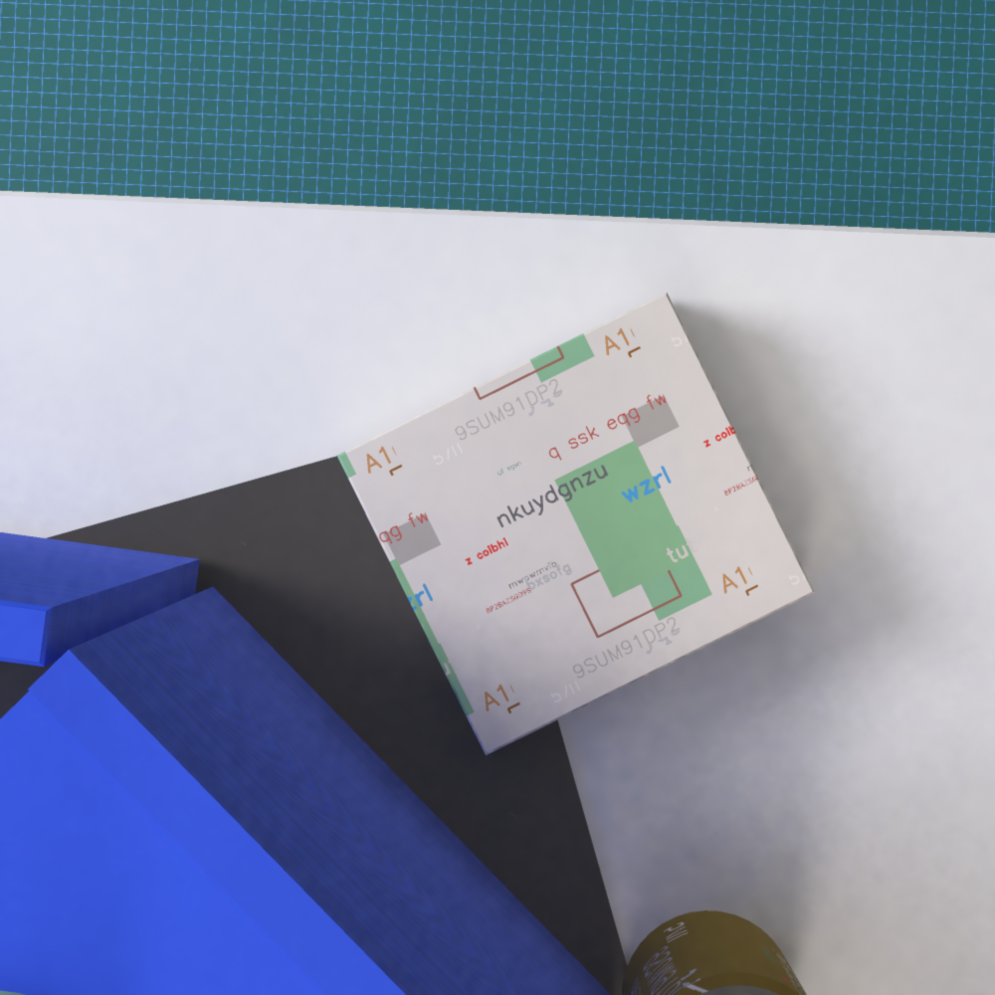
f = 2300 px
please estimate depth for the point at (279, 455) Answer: 81.0 cm
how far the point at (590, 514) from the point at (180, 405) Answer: 15.1 cm
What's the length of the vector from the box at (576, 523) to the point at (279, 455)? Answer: 11.1 cm
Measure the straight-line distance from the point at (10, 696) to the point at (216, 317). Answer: 15.1 cm
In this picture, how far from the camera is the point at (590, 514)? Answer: 77.8 cm
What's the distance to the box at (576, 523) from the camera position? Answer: 77.8 cm
